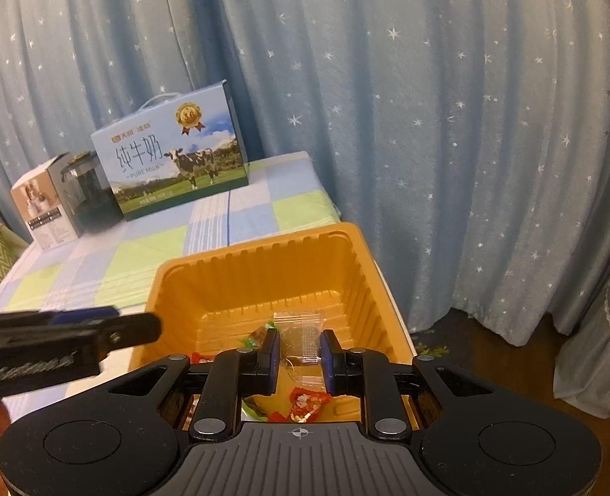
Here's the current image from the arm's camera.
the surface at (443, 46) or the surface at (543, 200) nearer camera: surface at (443, 46)
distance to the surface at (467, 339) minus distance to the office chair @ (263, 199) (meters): Office chair not visible.
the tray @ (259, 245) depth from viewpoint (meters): 0.314
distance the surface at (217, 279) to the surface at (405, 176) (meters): 0.578
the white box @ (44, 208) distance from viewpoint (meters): 0.504
